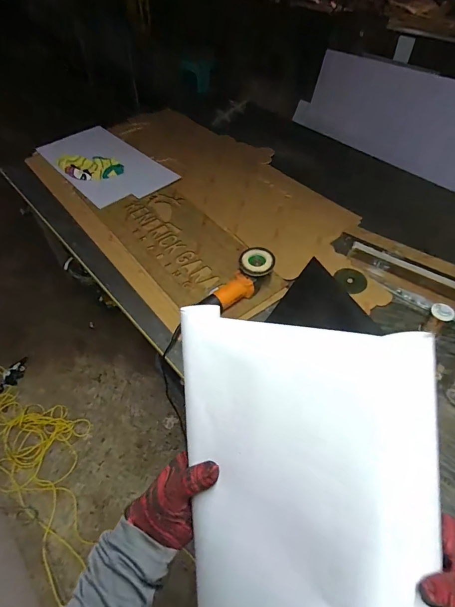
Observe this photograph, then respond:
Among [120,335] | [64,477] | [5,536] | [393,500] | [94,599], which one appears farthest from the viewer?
[120,335]

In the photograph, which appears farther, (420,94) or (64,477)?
(420,94)

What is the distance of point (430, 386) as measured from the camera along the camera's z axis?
0.963ft

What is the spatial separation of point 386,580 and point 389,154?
237.2 centimetres

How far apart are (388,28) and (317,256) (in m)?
1.637

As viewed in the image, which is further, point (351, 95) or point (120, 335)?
point (351, 95)

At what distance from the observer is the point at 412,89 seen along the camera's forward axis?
2006 mm

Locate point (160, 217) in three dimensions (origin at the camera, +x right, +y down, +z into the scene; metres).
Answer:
(-0.238, -0.303, 1.305)

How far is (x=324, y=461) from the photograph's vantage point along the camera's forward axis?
0.323 metres

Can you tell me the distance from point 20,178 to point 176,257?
98.3 cm

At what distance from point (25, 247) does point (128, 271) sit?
1313 mm

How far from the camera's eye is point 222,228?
49.05 inches

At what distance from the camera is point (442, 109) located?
6.368 feet

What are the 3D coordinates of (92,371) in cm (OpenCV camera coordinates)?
(-66.8, 33.5, 182.1)

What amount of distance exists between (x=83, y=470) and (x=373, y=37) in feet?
8.565

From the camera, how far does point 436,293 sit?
105.1 centimetres

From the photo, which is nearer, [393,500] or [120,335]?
[393,500]

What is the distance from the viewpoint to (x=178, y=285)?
3.623 feet

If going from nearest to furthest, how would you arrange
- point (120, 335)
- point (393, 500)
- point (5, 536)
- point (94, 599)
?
point (393, 500)
point (94, 599)
point (5, 536)
point (120, 335)

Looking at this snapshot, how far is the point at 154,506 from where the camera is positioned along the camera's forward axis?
0.399 m

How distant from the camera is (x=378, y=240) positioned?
3.859 ft

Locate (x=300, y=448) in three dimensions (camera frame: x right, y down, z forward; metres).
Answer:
(0.066, 0.132, 0.334)

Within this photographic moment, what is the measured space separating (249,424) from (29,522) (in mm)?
1482
